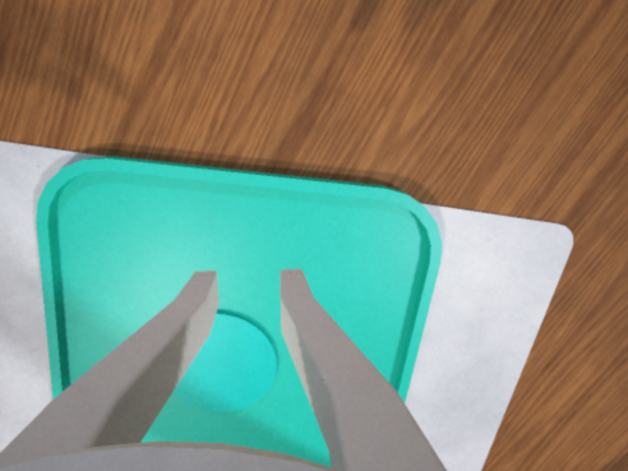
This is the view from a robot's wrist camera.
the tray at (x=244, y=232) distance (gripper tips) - 145 mm
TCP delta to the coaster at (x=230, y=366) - left: 29 mm, down: 142 mm, forward: 132 mm
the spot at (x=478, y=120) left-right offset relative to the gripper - right: 138 mm
